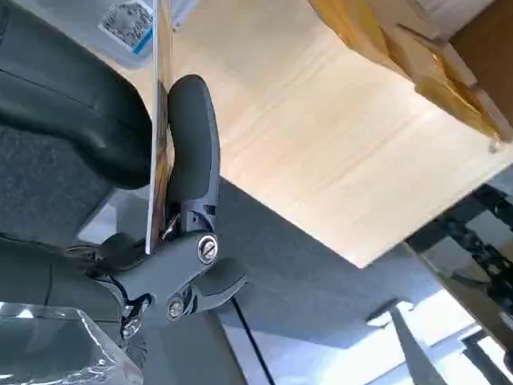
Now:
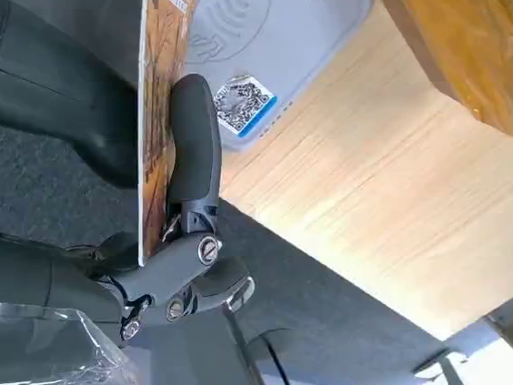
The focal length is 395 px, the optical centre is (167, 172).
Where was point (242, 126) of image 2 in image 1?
[135, 43]
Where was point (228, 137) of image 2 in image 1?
[124, 53]
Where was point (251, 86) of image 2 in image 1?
[138, 6]
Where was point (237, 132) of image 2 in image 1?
[132, 49]
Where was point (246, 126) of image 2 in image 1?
[140, 44]
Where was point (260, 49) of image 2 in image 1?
out of view
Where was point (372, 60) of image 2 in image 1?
out of view
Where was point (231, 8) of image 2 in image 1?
out of view
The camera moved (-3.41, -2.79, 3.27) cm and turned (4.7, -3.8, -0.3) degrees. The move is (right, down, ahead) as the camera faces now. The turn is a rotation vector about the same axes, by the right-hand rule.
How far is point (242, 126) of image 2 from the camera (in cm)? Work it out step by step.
Match in image 1: (135, 43)
Lens distortion: small
Corrected for the turn = (135, 43) rotated by (-4.7, 3.8, 0.3) degrees = (162, 78)
Disparity in x = 162 - 242 = -80 px
Pixels from centre = 162 - 167 = -5 px
Depth = (focal length * move right - pixels from centre * move ahead) / disparity = (395 * (-3.41) - (-5) * 3.27) / (-80) = (-1346.95 - (-16.35)) / (-80) = -1330.6 / (-80) = 16.6 cm
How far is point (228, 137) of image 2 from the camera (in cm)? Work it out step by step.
Match in image 1: (124, 53)
Lens distortion: small
Corrected for the turn = (124, 53) rotated by (-4.7, 3.8, 0.3) degrees = (152, 88)
Disparity in x = 152 - 228 = -76 px
Pixels from centre = 152 - 167 = -15 px
Depth = (focal length * move right - pixels from centre * move ahead) / disparity = (395 * (-3.41) - (-15) * 3.27) / (-76) = (-1346.95 - (-49.05)) / (-76) = -1297.9 / (-76) = 17.1 cm
